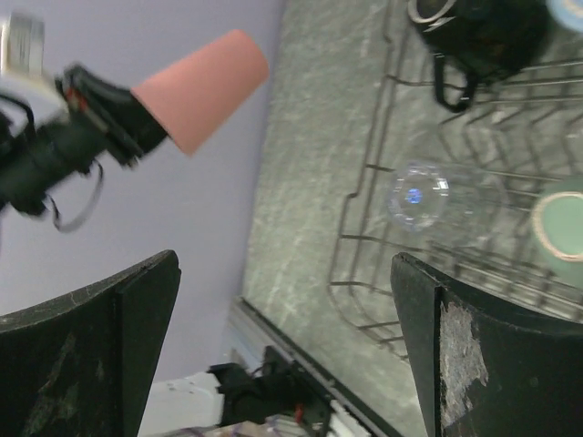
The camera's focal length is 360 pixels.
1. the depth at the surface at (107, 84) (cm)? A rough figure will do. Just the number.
35
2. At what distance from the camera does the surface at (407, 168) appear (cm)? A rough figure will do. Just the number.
34
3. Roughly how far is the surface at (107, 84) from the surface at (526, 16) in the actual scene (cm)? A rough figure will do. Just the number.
39
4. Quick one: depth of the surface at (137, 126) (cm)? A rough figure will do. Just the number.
37
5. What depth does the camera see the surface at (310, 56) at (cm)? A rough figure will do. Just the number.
65
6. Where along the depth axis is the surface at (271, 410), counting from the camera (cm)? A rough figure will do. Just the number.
55
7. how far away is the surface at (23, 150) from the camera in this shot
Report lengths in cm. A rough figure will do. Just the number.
34
